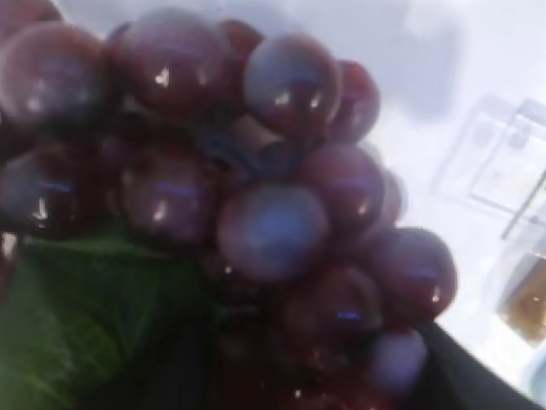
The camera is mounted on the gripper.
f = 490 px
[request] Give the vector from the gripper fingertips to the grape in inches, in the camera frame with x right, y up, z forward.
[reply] (-0.2, 1.1, -1.5)
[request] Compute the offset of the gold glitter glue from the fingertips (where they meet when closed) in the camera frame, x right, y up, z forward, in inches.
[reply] (2.9, 0.2, 1.1)
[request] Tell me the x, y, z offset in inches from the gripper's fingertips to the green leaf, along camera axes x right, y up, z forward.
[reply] (-1.8, 0.3, -1.1)
